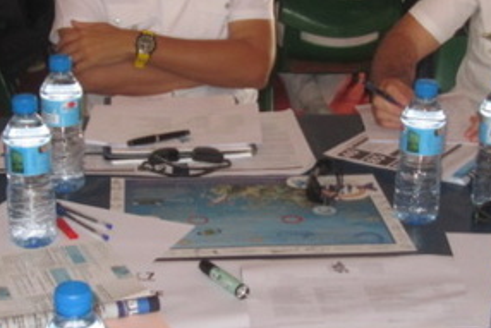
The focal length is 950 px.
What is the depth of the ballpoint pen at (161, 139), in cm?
204.1
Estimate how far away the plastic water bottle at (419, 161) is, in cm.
185.5
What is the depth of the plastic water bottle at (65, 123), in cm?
190.6
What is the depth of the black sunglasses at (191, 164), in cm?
194.8
